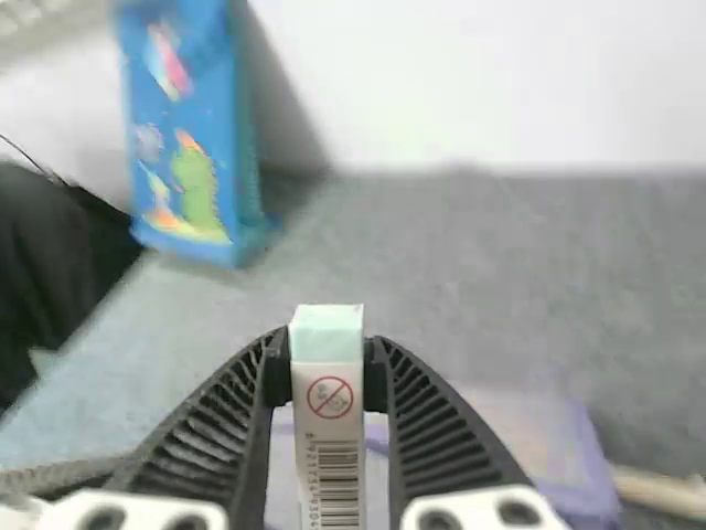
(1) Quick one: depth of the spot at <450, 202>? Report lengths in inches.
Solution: 18.8 in
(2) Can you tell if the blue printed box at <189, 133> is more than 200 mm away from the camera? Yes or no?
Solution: Yes
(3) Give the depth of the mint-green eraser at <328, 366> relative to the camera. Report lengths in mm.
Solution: 114 mm
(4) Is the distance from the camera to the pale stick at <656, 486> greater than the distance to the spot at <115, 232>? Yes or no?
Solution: No
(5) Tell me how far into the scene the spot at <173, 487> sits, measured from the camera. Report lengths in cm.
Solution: 7.9 cm
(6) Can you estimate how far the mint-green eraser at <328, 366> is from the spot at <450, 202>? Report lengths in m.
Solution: 0.383 m
